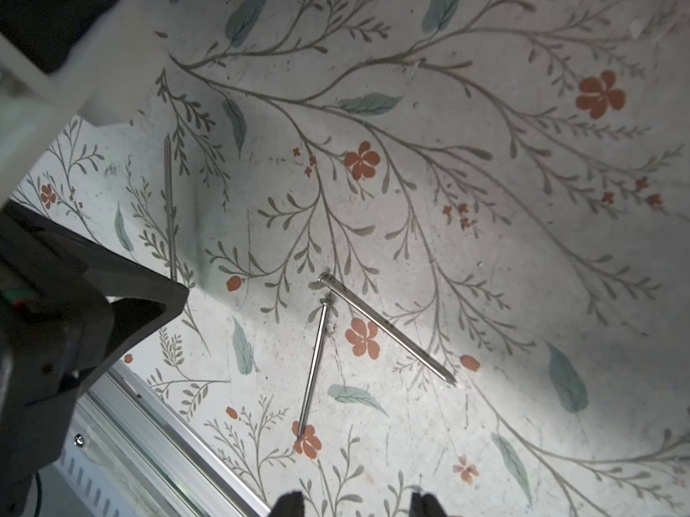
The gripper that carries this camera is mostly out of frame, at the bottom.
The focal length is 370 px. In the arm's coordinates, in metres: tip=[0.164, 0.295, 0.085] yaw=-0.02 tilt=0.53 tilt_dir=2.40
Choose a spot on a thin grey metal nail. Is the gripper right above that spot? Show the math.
Thin grey metal nail: pixel (326, 278)
Spot straight below the gripper: (433, 402)
Offset right in the picture: about -0.051 m
Offset up in the picture: about 0.050 m
Picture right, in the arm's axes = (cos(yaw), sin(yaw)) = (cos(-0.02), sin(-0.02)) = (1.000, -0.020)
Picture up, in the arm's axes = (-sin(yaw), cos(yaw)) = (0.020, 1.000)
Move = offset right * picture right + offset up * picture up = -0.051 * (1.000, -0.020) + 0.050 * (0.020, 1.000) = (-0.050, 0.051) m
Goal = tip + move = (0.164, 0.295) + (-0.050, 0.051) = (0.114, 0.346) m
Distance to move = sqrt((-0.050)^2 + 0.051^2) = 0.071 m
Lined up (within 0.02 m)? 0.071 >= 0.02, so no
